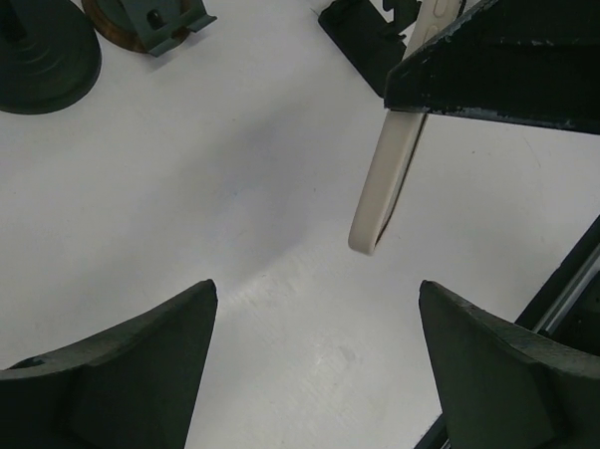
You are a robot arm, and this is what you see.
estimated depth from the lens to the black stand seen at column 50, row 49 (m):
0.307
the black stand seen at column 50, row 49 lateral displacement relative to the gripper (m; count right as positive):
-0.213
